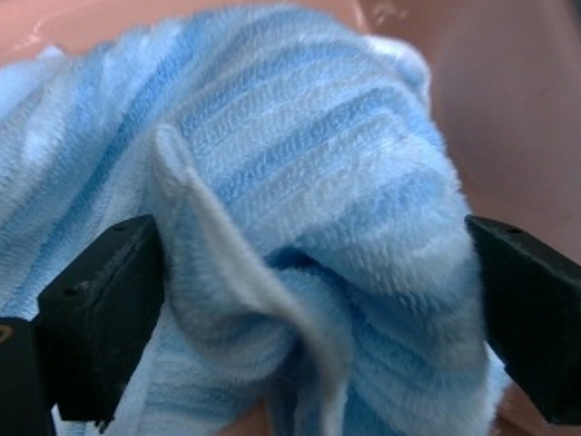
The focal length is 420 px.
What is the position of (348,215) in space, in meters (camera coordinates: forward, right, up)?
(0.077, 0.011, 0.001)

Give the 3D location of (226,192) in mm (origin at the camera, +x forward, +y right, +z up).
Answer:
(83, -13, 5)

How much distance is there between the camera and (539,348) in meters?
0.07

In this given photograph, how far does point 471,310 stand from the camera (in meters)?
0.08

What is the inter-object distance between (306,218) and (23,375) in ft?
0.16

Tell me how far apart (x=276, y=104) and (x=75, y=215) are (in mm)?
60

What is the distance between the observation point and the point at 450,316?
81 mm

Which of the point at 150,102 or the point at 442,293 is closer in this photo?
the point at 442,293

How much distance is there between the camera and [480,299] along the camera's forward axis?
86mm

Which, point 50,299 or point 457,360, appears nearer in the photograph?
point 50,299

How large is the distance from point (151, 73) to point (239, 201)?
0.04 metres

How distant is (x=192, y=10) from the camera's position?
0.16m

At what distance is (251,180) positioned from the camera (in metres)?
0.08

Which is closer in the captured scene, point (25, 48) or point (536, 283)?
point (536, 283)

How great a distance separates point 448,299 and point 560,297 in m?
0.02

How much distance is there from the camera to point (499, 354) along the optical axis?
84 mm

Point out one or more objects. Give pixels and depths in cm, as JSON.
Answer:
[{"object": "crumpled blue-striped towel", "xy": [270, 176], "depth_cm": 9.3}]

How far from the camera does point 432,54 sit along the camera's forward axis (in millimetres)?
181
